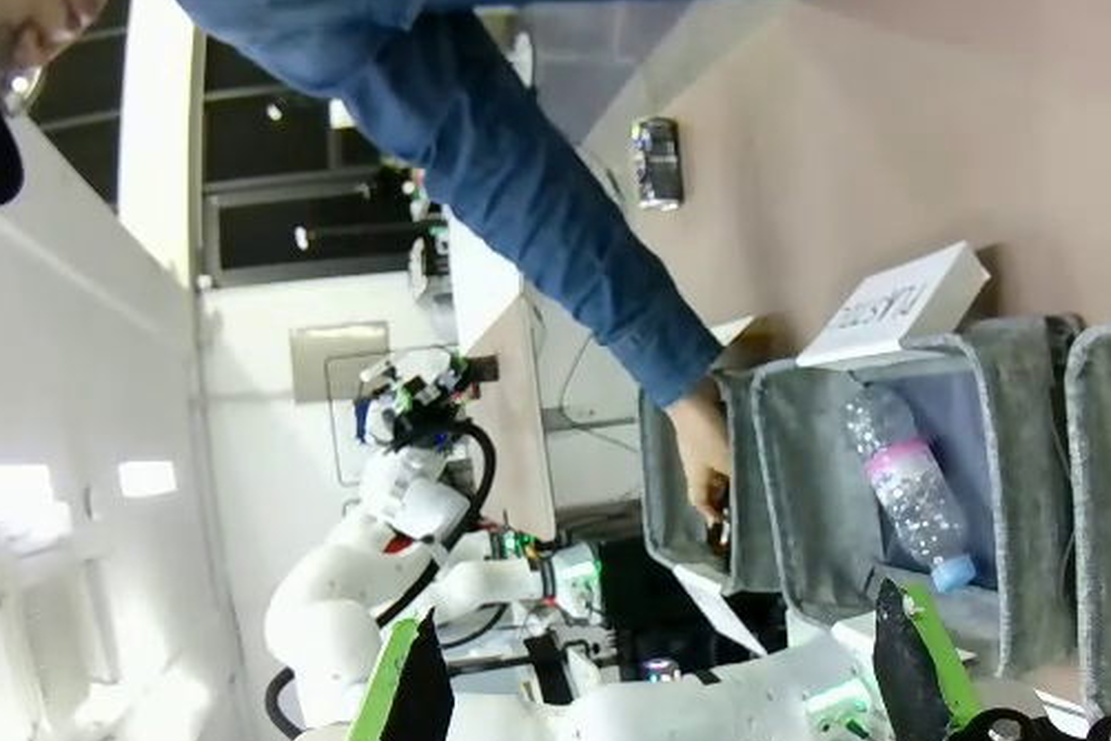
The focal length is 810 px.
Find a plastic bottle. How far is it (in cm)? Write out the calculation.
Position in the image: (908, 482)
Endpoints: (880, 503), (942, 472)
Size in the image = sqrt((942 - 880)^2 + (503 - 472)^2) = 69 px
Physical size: about 5.2 cm
Depth = focal length * physical size / size in the image = 810 * 5.2 / 69 = 61.0 cm
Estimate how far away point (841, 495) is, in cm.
65.1
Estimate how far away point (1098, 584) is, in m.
0.33
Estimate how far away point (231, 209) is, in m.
4.39
